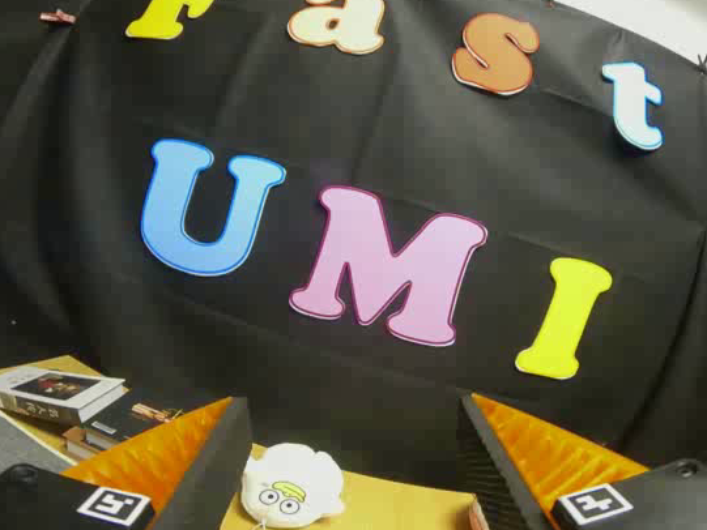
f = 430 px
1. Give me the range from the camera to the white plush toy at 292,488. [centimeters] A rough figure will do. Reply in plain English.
The depth is 53 centimeters.
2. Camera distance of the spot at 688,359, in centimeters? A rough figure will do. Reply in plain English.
I'd estimate 79 centimeters.
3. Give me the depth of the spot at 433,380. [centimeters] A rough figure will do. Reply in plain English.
It's about 88 centimeters away.
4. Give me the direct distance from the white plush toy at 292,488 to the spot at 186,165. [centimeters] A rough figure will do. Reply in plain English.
approx 81 centimeters
